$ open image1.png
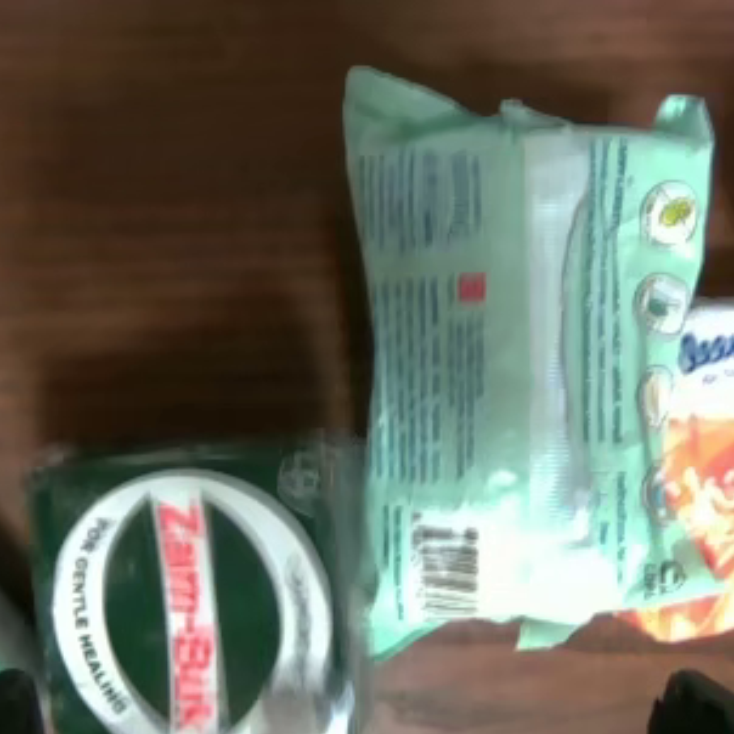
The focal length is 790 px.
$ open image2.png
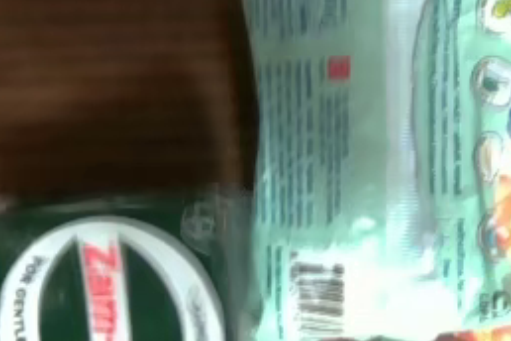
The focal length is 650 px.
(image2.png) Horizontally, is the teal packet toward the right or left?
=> Right.
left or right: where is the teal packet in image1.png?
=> Right.
